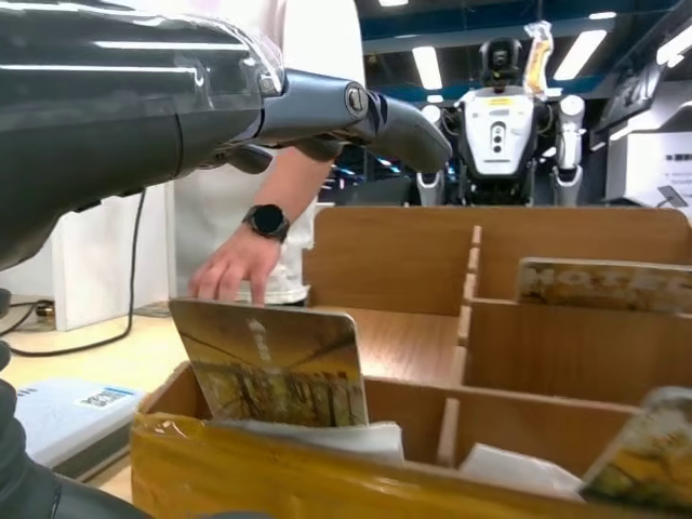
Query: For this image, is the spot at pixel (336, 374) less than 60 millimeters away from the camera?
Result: Nope
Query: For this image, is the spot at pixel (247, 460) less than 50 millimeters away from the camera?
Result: Nope
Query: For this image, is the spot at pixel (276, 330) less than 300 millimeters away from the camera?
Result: Yep
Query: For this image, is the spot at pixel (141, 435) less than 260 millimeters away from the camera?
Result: Yep
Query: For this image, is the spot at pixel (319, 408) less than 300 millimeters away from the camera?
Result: Yep
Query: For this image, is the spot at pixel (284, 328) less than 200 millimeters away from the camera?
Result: Yep
